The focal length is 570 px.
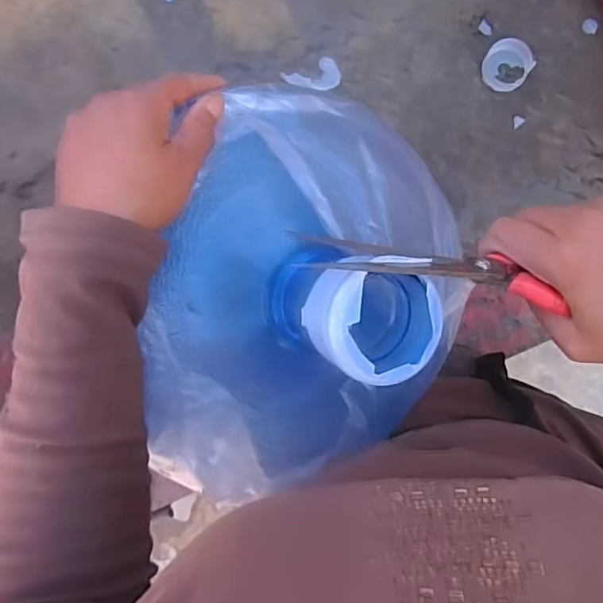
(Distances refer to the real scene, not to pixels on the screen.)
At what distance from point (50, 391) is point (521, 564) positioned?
0.220 meters

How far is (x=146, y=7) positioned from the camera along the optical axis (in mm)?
746

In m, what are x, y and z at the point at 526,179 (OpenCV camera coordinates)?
(0.292, -0.159, 0.695)

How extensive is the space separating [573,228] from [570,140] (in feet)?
1.667

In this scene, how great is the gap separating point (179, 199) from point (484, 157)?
0.516 metres

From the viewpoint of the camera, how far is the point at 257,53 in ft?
2.415

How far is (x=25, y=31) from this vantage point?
2.550ft

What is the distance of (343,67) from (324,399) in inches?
20.67

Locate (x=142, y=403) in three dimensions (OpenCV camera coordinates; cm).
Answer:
(-8.5, 5.4, 33.4)

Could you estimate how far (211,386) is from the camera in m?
0.332

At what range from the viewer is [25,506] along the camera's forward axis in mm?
296

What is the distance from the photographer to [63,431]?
0.298 m

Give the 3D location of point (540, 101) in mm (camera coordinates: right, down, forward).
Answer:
(309, -259, 684)

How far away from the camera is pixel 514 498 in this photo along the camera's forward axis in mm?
221

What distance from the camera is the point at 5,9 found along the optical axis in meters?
0.779

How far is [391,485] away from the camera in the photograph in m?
0.235

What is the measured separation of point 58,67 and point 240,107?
55.7 centimetres

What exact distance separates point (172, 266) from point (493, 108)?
0.545 m
